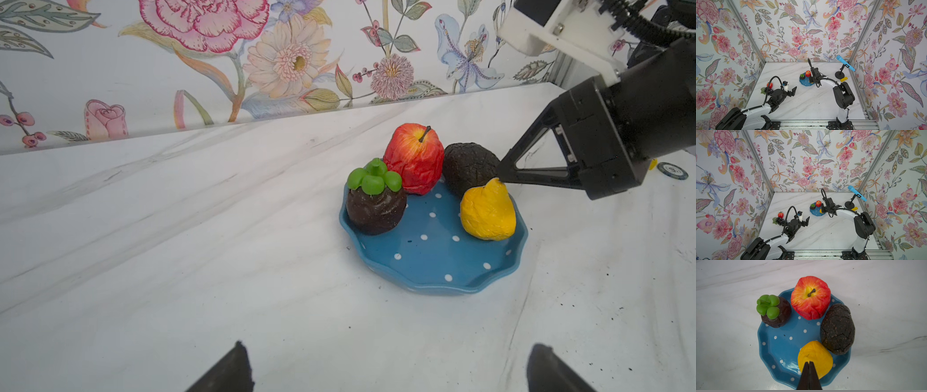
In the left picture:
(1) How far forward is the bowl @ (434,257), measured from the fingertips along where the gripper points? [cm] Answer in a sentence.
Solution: Looking down the gripper's axis, the fingertips are behind the bowl @ (434,257) by 16.7 cm.
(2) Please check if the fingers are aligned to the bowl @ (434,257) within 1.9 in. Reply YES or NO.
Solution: NO.
